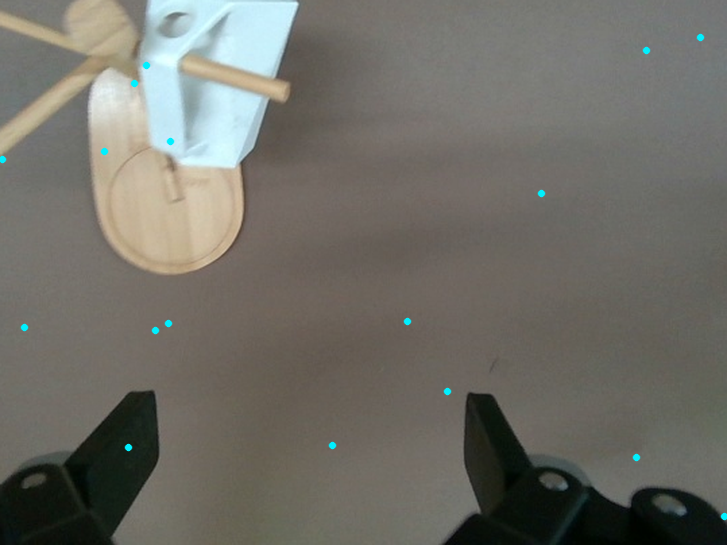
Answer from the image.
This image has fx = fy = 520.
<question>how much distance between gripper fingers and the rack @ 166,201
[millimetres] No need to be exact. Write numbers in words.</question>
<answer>three hundred eighty-eight millimetres</answer>
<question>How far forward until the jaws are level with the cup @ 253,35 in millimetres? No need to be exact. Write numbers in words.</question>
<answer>one hundred thirty-three millimetres</answer>
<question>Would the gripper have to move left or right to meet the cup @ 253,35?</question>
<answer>left</answer>
